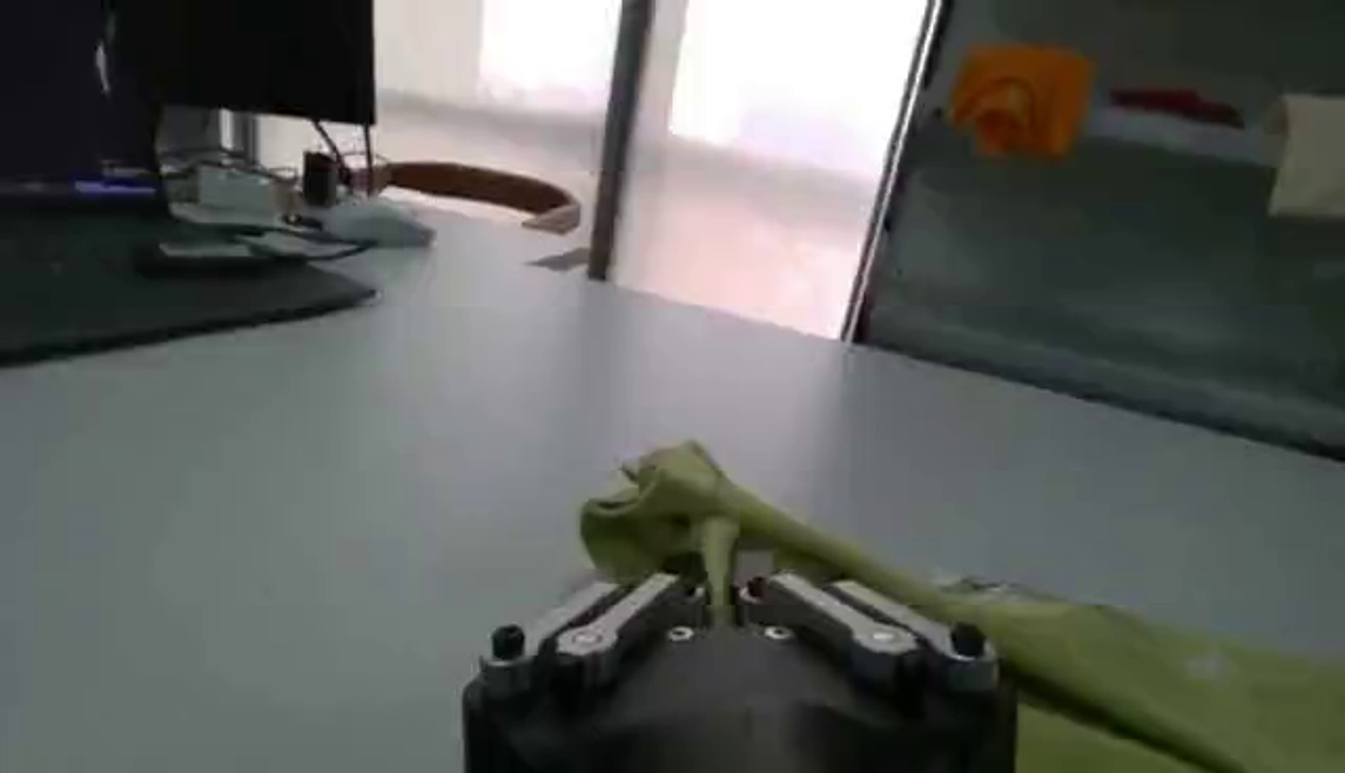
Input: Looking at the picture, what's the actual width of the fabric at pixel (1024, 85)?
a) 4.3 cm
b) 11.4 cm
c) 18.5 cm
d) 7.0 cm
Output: c)
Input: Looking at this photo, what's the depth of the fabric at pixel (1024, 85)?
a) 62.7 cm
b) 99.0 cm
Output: b)
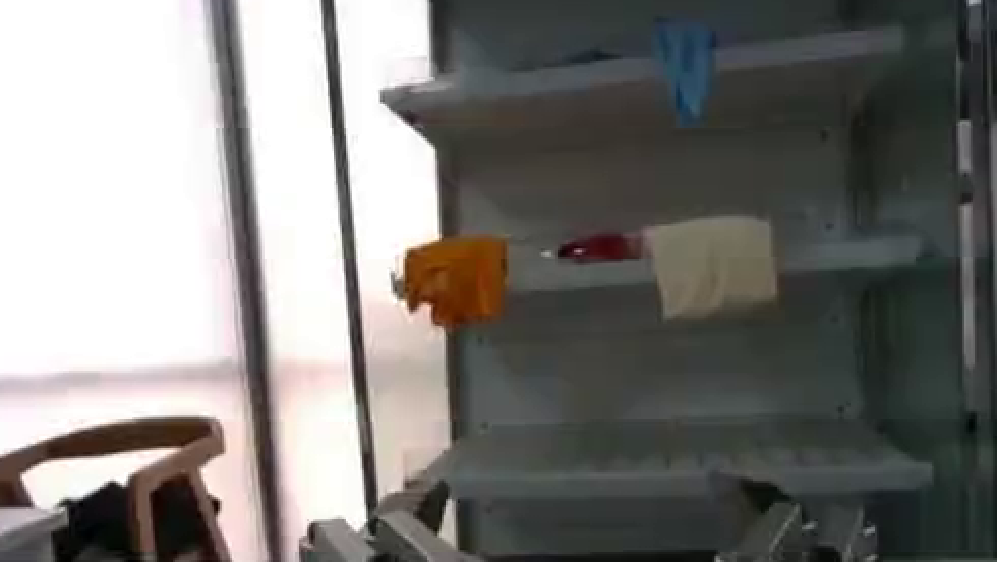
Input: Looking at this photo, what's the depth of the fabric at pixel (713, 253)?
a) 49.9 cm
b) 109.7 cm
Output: b)
